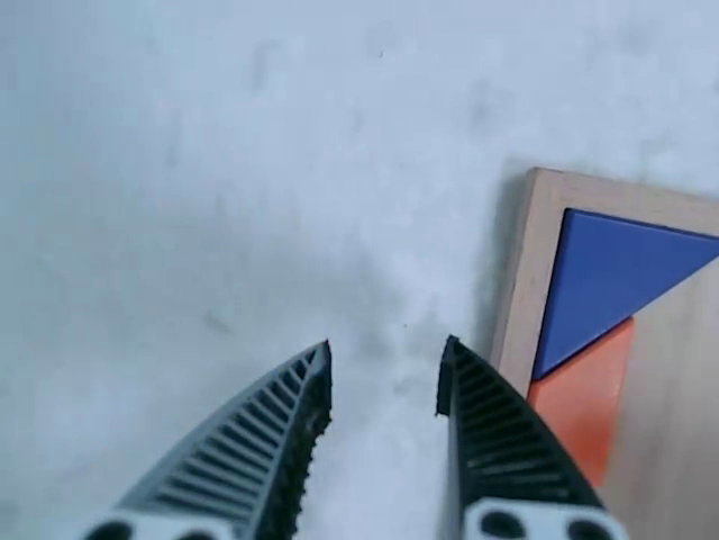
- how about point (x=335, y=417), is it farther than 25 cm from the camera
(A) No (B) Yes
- (A)
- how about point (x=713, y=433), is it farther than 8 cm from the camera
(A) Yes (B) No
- (A)
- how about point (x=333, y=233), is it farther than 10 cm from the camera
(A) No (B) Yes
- (B)
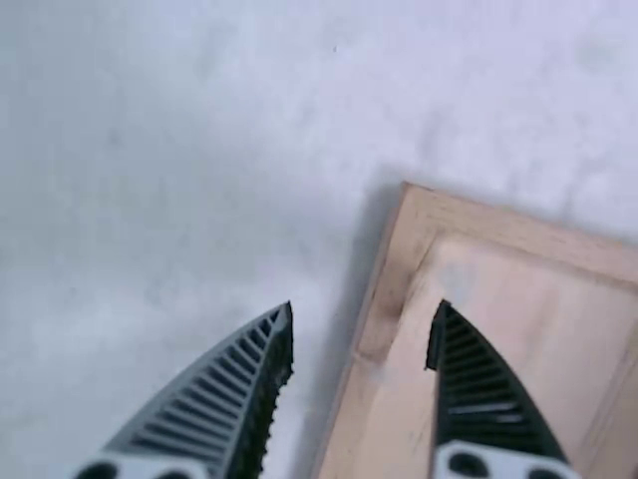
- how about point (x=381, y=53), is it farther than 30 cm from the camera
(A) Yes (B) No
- (B)
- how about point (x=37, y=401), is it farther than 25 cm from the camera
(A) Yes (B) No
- (B)
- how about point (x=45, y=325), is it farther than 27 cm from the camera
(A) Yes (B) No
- (B)
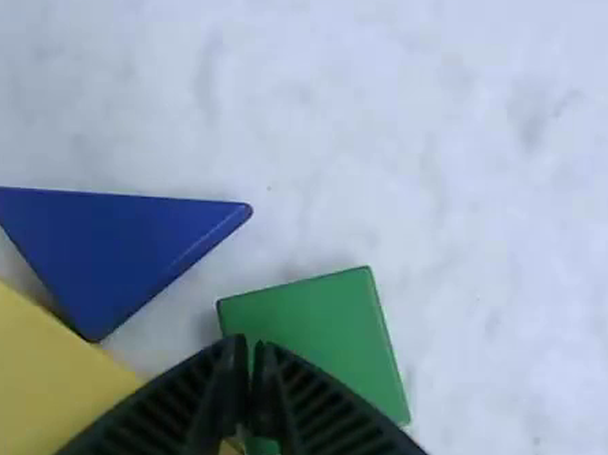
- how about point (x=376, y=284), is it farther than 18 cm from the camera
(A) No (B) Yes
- (A)
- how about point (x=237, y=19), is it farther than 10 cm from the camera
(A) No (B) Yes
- (B)
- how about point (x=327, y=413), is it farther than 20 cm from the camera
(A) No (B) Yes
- (A)
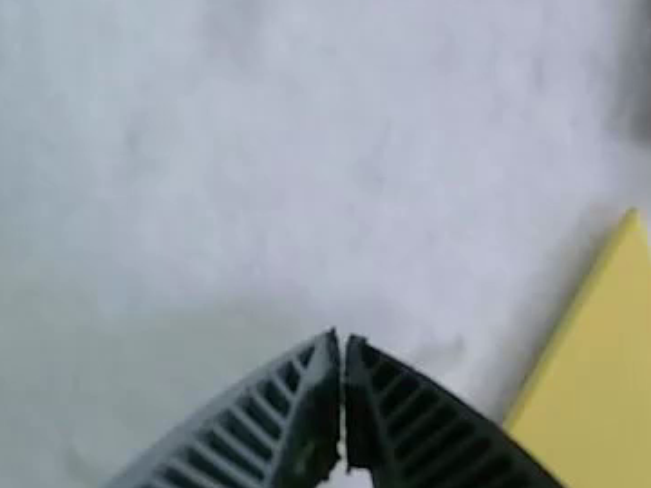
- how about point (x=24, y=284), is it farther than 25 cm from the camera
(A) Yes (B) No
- (B)
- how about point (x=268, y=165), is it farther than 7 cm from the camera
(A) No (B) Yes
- (B)
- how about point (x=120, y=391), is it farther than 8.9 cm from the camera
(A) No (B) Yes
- (B)
